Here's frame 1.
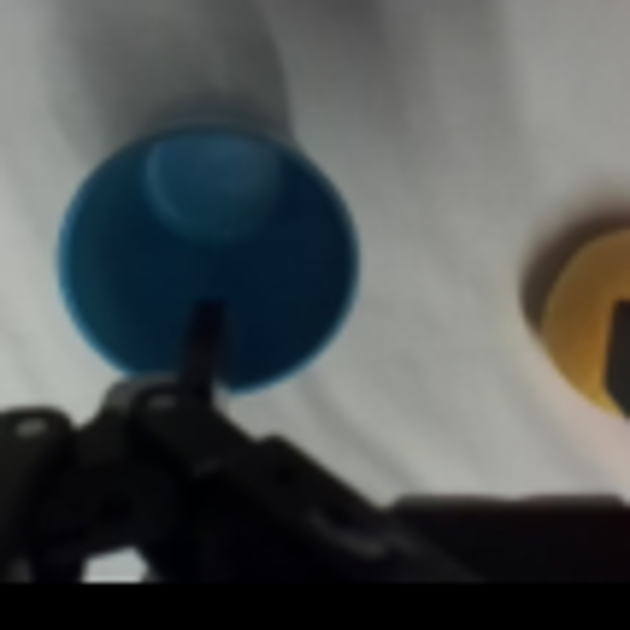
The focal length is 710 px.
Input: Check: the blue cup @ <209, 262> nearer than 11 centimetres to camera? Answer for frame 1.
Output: nope
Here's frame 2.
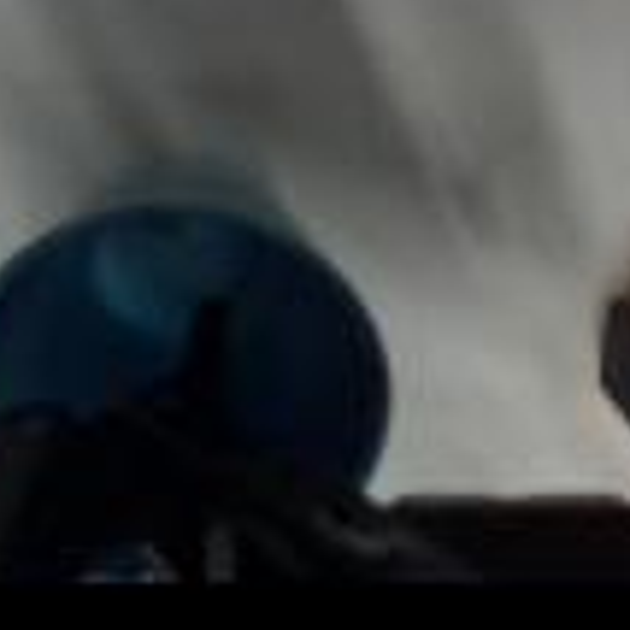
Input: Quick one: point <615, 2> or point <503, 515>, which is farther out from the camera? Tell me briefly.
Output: Point <615, 2> is the more distant one.
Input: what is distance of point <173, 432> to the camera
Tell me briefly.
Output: Close to 10.3 centimetres.
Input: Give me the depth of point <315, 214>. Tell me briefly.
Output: Estimated at 19.8 centimetres.
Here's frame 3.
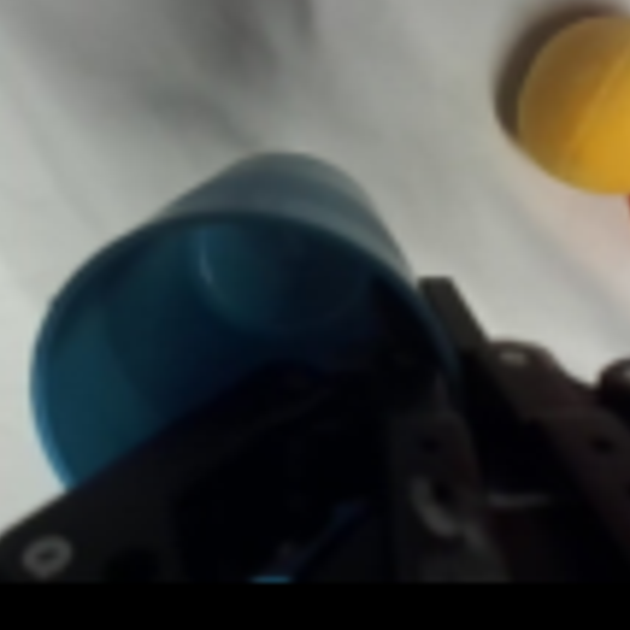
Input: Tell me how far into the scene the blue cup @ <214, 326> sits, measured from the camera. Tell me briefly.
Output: I'd estimate 19.0 centimetres.
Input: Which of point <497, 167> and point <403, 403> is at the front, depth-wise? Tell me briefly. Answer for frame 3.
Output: Point <403, 403>, it seems.
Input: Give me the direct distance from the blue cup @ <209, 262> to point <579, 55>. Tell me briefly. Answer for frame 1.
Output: I get 15.1 centimetres.
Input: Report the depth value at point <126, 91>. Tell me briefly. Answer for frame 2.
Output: That's 17.9 centimetres.
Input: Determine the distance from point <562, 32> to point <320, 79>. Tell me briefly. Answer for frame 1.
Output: About 8.5 centimetres.
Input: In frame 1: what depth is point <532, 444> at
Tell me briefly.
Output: Its depth is about 32.6 centimetres.
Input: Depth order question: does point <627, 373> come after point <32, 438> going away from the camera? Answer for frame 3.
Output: nope
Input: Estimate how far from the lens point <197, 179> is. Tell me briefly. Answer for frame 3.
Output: About 29.9 centimetres.
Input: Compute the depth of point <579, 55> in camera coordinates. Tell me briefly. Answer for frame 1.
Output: Around 24.3 centimetres.
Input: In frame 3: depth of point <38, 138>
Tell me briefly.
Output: Close to 28.3 centimetres.
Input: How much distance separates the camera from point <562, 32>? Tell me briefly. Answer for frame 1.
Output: 23.8 centimetres, roughly.
